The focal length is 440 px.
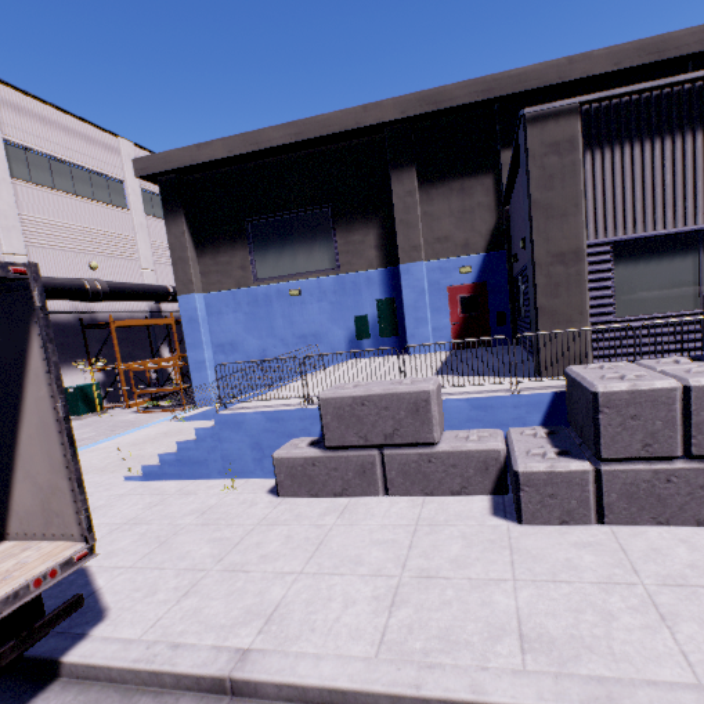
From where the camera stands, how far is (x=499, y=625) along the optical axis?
12.8 ft

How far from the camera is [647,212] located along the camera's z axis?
812 cm

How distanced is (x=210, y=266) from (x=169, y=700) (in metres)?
18.3

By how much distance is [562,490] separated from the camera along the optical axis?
5.49 meters

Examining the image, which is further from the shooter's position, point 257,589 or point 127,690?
point 257,589

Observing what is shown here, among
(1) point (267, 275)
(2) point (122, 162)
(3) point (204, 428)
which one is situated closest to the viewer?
(3) point (204, 428)

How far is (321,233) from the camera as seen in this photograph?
737 inches

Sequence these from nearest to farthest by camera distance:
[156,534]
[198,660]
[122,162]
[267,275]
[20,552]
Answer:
[198,660], [20,552], [156,534], [267,275], [122,162]

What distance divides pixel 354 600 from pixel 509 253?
46.9ft

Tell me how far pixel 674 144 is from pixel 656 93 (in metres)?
0.96

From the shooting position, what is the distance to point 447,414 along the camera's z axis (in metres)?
7.82

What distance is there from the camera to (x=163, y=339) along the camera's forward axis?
27.3 metres

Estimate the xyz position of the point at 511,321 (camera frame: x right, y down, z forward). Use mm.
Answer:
(5987, -1092, 16340)

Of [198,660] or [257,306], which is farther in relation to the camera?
[257,306]

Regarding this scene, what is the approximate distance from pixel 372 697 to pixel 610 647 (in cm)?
203

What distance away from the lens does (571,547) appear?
5012 mm

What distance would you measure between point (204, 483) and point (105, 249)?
20.9 meters

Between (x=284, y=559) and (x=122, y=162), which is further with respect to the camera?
(x=122, y=162)

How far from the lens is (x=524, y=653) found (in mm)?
3530

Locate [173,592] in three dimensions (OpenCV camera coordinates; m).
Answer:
(-2.12, 2.89, 5.23)

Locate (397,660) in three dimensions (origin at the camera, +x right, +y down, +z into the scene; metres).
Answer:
(0.40, 2.67, 3.63)

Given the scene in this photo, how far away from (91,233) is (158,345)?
698 cm

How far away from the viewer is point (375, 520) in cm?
641
